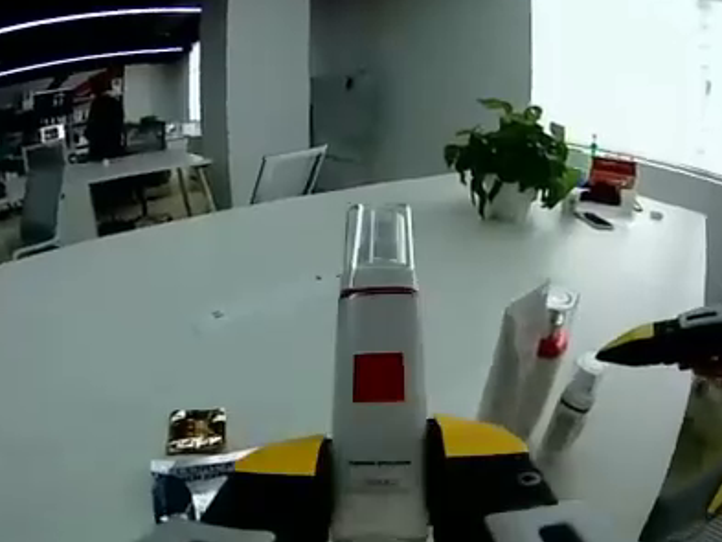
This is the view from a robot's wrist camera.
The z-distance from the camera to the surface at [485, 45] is 2.32 m.
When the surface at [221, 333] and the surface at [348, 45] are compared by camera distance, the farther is the surface at [348, 45].
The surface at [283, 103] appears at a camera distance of 2.83 m.
